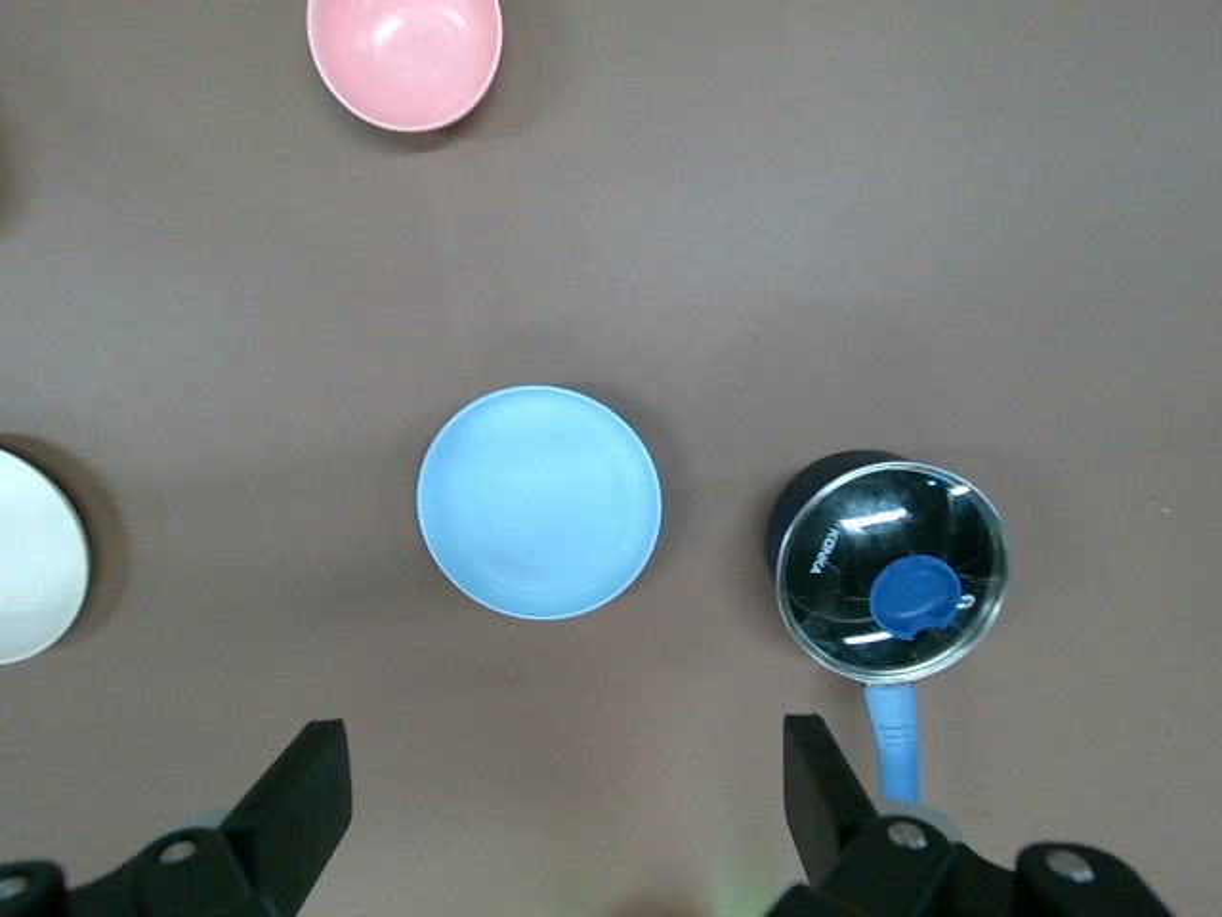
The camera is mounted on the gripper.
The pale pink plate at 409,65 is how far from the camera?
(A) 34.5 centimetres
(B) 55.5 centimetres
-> B
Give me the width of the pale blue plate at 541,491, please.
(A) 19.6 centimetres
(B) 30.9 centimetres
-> A
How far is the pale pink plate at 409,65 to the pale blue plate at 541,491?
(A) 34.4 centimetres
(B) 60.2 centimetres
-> A
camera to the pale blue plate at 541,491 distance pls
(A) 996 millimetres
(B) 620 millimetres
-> B
